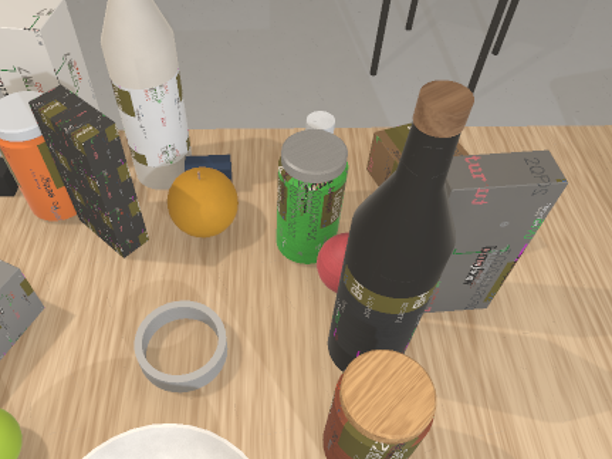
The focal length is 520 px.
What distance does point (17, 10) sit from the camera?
1.803 feet

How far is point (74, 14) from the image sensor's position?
2.408 meters

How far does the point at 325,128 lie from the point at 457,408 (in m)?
0.304

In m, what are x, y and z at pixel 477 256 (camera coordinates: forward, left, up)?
(0.497, -0.156, -0.026)

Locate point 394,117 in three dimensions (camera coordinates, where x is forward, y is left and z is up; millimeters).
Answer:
(2028, -323, 415)

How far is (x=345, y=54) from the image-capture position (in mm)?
2280

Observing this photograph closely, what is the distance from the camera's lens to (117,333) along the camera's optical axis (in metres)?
0.527

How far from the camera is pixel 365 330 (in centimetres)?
44.3

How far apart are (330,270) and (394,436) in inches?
8.29

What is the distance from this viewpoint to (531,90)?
217.1cm

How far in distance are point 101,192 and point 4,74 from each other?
20.4cm

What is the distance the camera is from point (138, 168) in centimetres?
64.7

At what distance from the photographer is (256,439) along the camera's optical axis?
468 mm
